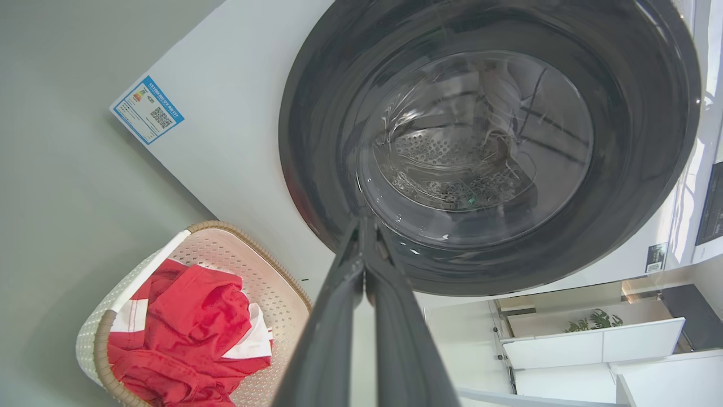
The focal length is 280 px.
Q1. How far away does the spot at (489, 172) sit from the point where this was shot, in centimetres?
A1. 42.5cm.

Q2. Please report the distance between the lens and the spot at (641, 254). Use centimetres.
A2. 41.7cm.

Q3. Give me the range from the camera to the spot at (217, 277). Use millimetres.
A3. 443mm.

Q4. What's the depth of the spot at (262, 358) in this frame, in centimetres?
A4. 48.3cm.

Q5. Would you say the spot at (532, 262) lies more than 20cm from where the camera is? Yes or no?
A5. Yes.

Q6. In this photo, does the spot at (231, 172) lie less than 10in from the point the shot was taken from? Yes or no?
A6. No.

